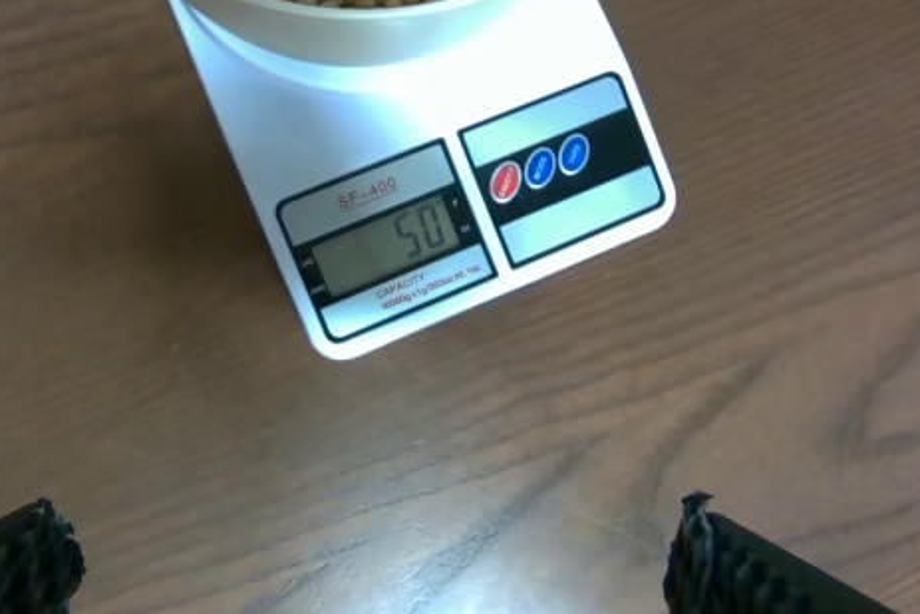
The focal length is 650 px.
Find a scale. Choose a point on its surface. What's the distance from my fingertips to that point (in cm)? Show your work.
Where the fingertips would meet: at (369, 549), depth ≈ 9.5 cm
Scale: at (454, 169), depth ≈ 23.7 cm
Ahead = object depth − fingertip depth = 23.7 − 9.5 = 14.2 cm
Right of the fingertips ≈ 3.0 cm
Down from the fingertips ≈ -8.9 cm
Straight-line distance = √(ahead² + right² + down²) = √(14.2² + 3.0² + (-8.9)²) = 17.0 cm
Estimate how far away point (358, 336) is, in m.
0.234
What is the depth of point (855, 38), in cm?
27.2
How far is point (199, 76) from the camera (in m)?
0.233
